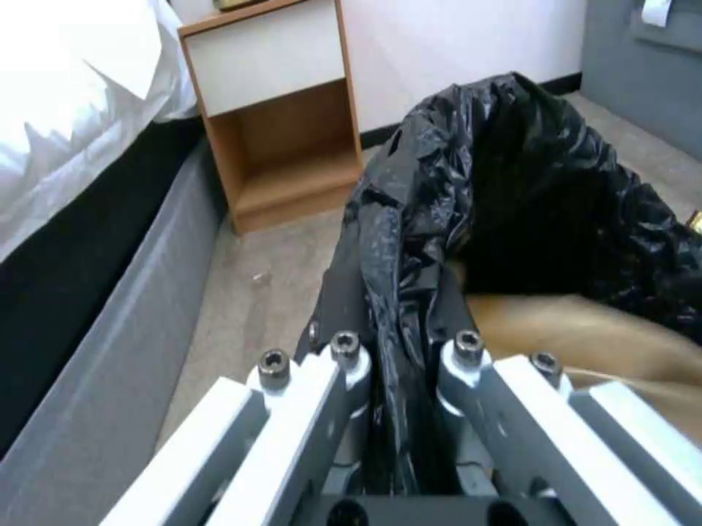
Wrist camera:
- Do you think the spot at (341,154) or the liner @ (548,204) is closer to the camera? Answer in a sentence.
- The nearer to the camera, of the spot at (341,154) and the liner @ (548,204), is the liner @ (548,204).
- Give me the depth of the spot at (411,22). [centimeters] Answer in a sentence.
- The spot at (411,22) appears at a camera distance of 116.7 centimeters.
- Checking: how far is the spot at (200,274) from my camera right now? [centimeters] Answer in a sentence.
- The spot at (200,274) lies at roughly 90.4 centimeters from the camera.
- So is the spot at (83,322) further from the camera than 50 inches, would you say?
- no
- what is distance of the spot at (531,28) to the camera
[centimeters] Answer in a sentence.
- The spot at (531,28) appears at a camera distance of 120.0 centimeters.
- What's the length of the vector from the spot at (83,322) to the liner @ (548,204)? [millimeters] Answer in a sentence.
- The Euclidean distance from the spot at (83,322) to the liner @ (548,204) measures 636 millimeters.
